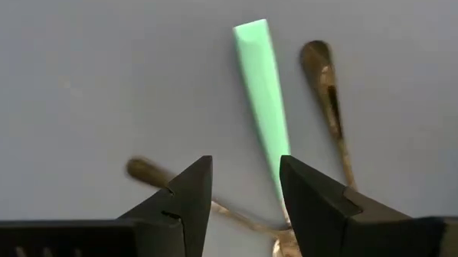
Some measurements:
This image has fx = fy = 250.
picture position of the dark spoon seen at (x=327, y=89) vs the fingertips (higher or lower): higher
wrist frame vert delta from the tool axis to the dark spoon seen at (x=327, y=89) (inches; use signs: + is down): -0.9
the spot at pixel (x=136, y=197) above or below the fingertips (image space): below
